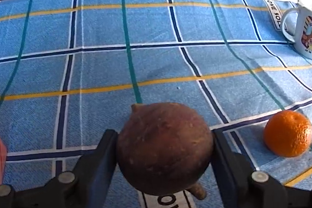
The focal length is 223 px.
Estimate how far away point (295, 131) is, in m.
0.16
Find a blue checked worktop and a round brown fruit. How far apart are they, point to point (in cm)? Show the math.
Blue checked worktop: at (96, 62), depth ~ 27.2 cm
Round brown fruit: at (165, 148), depth ~ 8.9 cm
Gap in the image plane ~ 9.7 cm
Depth gap = 27.2 - 8.9 = 18.3 cm
Distance = sqrt(gap in the image plane**2 + depth gap**2) = sqrt(9.7**2 + 18.3**2) = 20.7 cm
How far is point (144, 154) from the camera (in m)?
0.09
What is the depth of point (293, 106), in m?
0.23
